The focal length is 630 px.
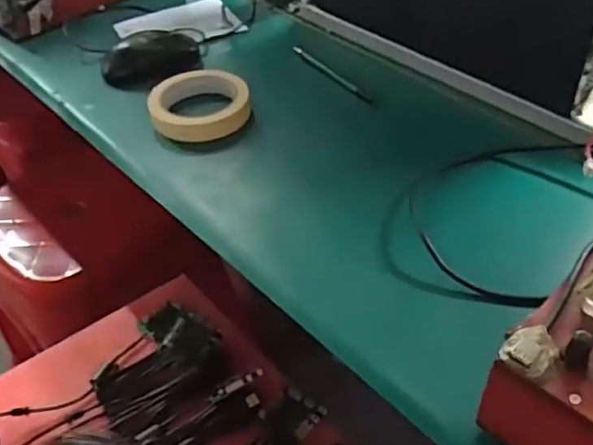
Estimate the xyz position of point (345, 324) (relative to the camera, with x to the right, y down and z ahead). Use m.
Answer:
(0.037, 0.077, 0.466)

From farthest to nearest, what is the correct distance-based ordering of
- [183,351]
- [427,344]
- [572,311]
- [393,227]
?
1. [183,351]
2. [393,227]
3. [427,344]
4. [572,311]

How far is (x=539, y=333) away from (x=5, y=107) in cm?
112.9

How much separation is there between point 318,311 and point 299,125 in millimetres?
244

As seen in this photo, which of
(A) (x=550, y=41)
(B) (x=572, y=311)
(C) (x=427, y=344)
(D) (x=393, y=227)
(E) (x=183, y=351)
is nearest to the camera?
(B) (x=572, y=311)

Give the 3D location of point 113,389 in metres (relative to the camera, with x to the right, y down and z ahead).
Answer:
(-0.203, 0.187, 0.699)

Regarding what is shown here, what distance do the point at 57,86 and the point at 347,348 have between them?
1.595 feet

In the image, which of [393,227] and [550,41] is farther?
[550,41]

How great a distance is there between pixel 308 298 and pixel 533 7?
1.267 feet

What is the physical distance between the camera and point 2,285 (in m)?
0.90

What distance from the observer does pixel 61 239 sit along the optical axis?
3.068 feet

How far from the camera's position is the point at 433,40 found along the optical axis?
28.49 inches

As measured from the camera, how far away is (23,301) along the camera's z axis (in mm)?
894

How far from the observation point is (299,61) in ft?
2.40

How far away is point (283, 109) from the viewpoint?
0.68 m

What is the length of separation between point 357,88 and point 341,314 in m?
0.29

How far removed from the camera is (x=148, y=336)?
2.473 feet

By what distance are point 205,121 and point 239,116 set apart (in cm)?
3.5

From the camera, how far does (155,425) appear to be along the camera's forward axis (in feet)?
2.18

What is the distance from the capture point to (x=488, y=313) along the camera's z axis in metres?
0.45

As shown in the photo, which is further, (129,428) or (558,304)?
(129,428)

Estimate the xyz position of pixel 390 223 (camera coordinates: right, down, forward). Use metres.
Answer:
(0.080, 0.002, 0.532)

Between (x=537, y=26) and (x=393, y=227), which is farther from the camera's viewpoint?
(x=537, y=26)
